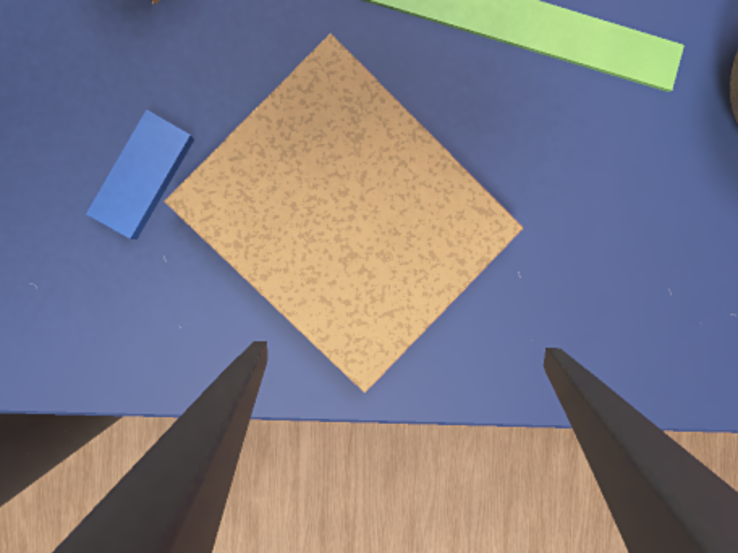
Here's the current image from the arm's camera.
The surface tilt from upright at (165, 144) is 90 degrees.
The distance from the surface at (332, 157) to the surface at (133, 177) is 10.4 centimeters.
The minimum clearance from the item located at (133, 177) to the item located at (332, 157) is 1.0 centimeters.
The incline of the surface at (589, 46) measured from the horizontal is 0 degrees.
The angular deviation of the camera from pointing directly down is 5 degrees.
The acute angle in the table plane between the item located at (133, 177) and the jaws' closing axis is 61 degrees.
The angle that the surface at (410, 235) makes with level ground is 0 degrees.
